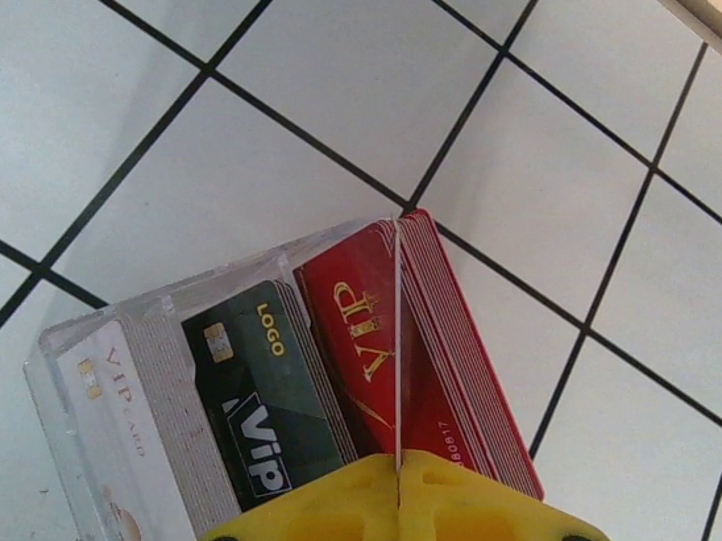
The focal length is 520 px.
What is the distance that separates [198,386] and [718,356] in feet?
0.823

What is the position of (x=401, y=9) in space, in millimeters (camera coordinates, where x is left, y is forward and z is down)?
(-19, 247, -122)

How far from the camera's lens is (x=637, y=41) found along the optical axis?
0.283 metres

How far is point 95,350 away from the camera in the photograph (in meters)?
0.142

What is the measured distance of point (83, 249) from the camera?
7.47 inches

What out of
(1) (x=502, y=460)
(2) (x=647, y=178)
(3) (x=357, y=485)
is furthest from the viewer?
(2) (x=647, y=178)

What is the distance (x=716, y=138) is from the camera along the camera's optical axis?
28.4 cm

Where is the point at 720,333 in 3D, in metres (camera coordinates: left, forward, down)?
(-0.185, 0.257, 0.032)

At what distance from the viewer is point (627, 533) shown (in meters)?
0.220

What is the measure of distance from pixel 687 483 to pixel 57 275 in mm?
282

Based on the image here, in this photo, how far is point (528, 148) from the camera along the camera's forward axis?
9.81 inches

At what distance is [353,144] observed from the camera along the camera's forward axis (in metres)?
0.226

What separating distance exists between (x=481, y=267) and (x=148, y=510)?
15.8 centimetres

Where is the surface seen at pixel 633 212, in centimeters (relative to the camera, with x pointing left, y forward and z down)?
(-13.8, 25.8, -2.9)

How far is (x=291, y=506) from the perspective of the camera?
0.233 ft

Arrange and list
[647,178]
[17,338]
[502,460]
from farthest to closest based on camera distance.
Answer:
[647,178]
[17,338]
[502,460]

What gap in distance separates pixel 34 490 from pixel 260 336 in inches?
3.84

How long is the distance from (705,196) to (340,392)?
0.244m

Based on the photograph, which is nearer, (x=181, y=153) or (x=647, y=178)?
(x=181, y=153)

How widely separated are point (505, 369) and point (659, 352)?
86mm

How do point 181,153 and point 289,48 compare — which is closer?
point 181,153

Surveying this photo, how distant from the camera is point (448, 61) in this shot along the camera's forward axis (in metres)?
0.248
